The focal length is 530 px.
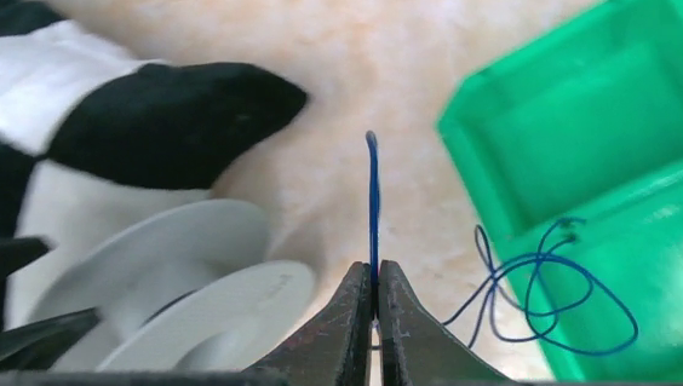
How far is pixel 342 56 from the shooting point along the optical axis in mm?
489

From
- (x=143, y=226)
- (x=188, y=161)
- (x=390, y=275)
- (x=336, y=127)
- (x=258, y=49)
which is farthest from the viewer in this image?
(x=258, y=49)

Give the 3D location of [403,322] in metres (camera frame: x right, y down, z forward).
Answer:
(0.012, 0.024, 0.095)

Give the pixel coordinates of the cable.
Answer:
(372, 188)

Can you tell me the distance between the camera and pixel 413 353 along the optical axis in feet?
0.265

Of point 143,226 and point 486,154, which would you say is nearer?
point 143,226

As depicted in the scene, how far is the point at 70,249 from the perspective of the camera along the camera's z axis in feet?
1.365

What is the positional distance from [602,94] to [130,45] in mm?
509

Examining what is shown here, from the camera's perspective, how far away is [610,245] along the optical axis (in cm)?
36.2

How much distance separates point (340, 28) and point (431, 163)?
0.526 feet

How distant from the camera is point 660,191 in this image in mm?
286

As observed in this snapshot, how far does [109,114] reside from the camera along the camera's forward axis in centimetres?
39.8

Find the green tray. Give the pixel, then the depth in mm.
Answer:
[604,121], 374 mm

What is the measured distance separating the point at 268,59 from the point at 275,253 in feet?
0.627

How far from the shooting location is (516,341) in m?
0.389

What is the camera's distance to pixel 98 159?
399mm

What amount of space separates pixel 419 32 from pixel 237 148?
0.185 meters

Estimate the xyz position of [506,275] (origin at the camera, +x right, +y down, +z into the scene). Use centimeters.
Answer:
(11.9, 5.9, 36.5)

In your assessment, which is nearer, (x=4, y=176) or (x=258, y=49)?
(x=4, y=176)
